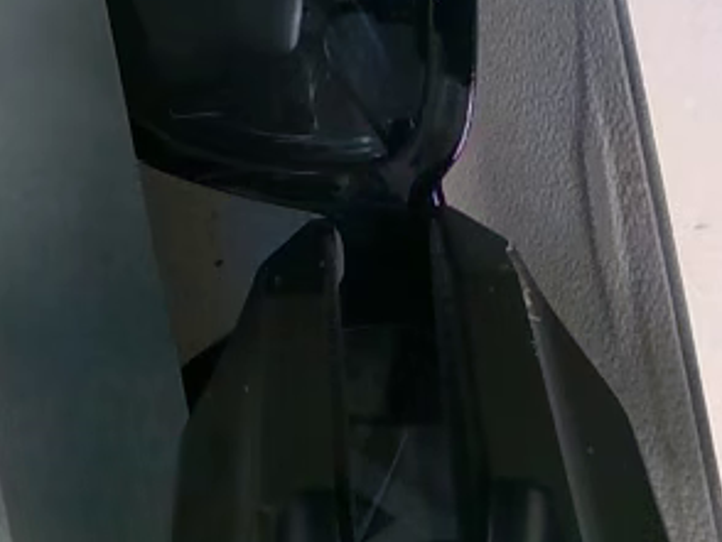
Work out which of the spot at pixel (475, 324) and the spot at pixel (708, 114) is closer to the camera.
Answer: spot at pixel (475, 324)
What's the range from the camera to the spot at pixel (620, 435)? (in centimetres) A rough figure will do.
Answer: 9
Would you say the spot at pixel (261, 57) lies more than 20 centimeters from where the camera is? Yes or no?
Answer: No.
I want to know how far the spot at pixel (396, 204) is from the camera. (in centimetres) A rough figure will do.
Answer: 13
